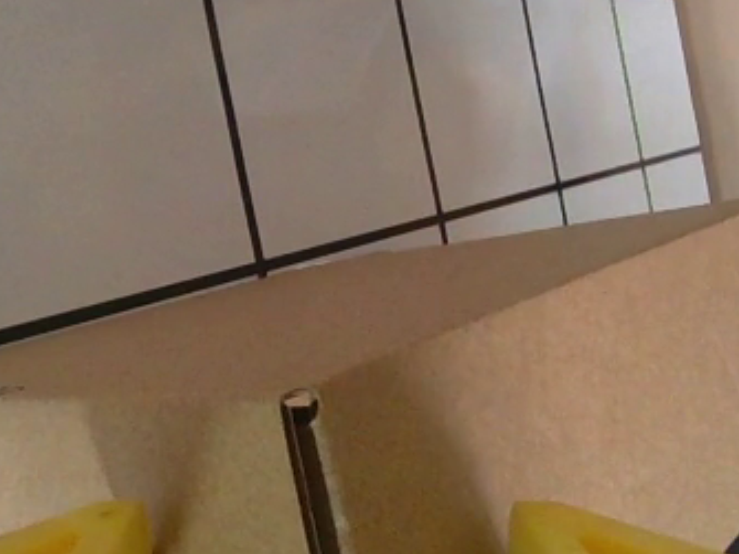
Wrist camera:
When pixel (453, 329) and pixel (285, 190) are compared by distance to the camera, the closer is pixel (453, 329).
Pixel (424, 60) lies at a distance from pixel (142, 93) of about 5.6 inches.
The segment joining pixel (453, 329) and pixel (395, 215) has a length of 9.1 inches.
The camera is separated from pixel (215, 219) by 10.4 inches.
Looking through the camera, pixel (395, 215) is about 13.0 inches away.
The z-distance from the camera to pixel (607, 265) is 5.2 inches.
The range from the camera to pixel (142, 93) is 9.7 inches.
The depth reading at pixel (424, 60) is 13.9 inches.
